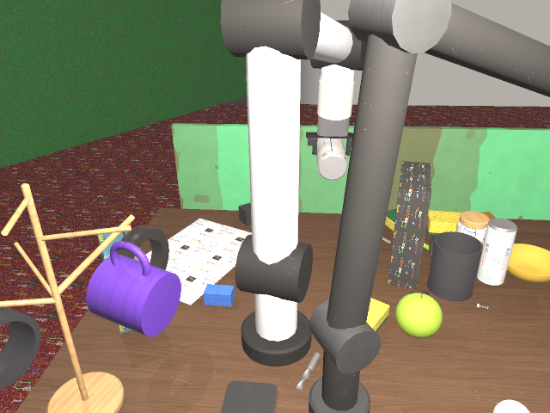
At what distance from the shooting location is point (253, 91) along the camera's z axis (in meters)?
0.59

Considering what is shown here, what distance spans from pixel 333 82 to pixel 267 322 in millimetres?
491

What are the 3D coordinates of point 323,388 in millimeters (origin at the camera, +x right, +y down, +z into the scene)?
(68, 255, 642)

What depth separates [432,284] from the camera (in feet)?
3.00

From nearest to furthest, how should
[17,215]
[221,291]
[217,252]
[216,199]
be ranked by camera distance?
[17,215], [221,291], [217,252], [216,199]

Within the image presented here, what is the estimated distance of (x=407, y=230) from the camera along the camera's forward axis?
885 mm

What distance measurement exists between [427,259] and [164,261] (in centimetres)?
59.0

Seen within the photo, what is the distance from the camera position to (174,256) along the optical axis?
105.7 cm

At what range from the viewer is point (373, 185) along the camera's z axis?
0.49 metres

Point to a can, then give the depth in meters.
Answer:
[497, 251], 0.902 meters

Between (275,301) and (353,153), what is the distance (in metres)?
0.32

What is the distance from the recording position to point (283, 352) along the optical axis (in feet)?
2.43

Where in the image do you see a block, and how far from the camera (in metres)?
(219,295), 0.885 metres

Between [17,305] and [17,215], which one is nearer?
[17,215]

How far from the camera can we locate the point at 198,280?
38.25 inches

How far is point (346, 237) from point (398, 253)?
422 millimetres

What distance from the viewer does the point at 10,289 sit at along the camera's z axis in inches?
87.53

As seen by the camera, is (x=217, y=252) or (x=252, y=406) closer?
(x=252, y=406)

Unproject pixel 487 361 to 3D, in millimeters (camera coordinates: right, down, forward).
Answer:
(352, 257, 758)
